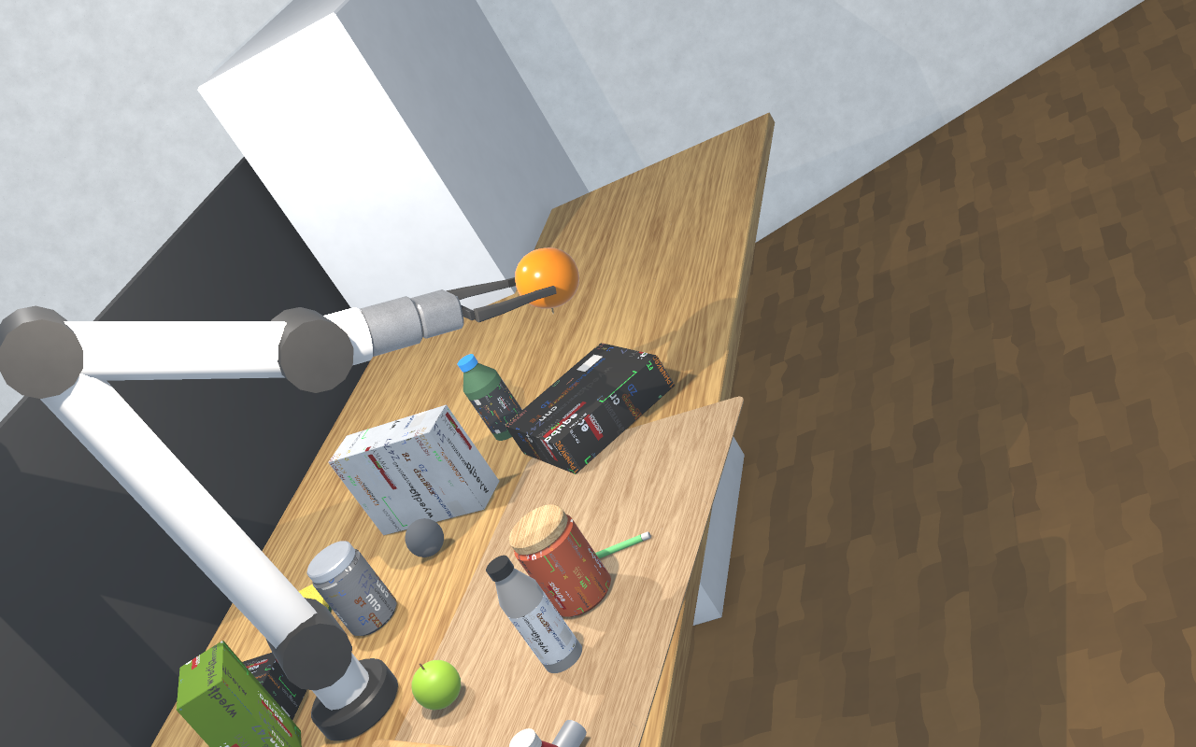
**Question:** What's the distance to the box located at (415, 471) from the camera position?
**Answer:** 2.07 meters

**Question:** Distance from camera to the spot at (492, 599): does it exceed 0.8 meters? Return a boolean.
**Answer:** true

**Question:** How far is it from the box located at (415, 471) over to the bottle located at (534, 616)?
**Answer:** 0.52 meters

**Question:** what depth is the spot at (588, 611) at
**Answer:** 1.71 meters

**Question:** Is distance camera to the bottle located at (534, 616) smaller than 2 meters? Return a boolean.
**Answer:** true

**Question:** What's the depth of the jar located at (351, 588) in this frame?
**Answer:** 1.91 meters

